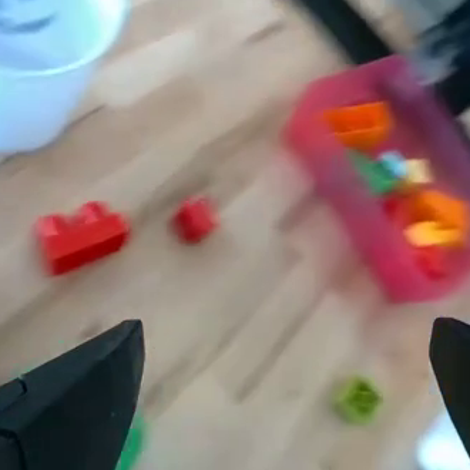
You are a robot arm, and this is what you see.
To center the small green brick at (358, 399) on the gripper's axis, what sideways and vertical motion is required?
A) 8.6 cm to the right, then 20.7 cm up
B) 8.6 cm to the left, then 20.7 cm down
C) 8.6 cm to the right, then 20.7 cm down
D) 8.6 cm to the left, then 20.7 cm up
C) 8.6 cm to the right, then 20.7 cm down
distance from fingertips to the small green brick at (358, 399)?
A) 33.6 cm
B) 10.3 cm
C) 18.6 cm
A) 33.6 cm
